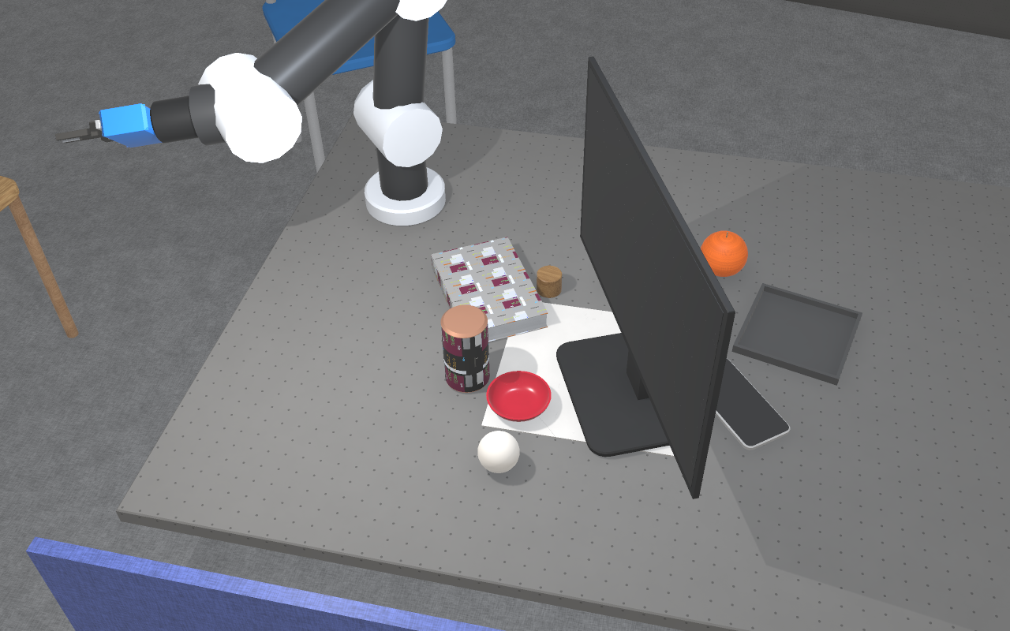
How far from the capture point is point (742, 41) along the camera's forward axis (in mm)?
3523

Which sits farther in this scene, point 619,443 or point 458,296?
point 458,296

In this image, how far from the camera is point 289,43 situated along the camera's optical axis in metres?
1.409

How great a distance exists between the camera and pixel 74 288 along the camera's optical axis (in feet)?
8.755

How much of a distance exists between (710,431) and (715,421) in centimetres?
29.6

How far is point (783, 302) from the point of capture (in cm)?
161.0

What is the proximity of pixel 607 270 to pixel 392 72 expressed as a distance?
0.469 metres

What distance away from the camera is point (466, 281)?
1.612 meters

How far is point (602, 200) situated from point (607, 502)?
1.366 ft

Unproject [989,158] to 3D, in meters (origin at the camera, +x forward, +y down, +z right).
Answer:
(3.013, -0.466, 1.432)

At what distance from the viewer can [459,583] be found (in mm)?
1282

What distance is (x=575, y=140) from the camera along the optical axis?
1.943m

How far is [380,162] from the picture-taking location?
172.4 cm

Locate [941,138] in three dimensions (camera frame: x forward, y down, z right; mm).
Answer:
(3089, -537, 1325)

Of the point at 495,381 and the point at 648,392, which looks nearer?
the point at 648,392

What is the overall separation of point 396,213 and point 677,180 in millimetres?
514

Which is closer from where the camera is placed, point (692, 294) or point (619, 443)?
point (692, 294)
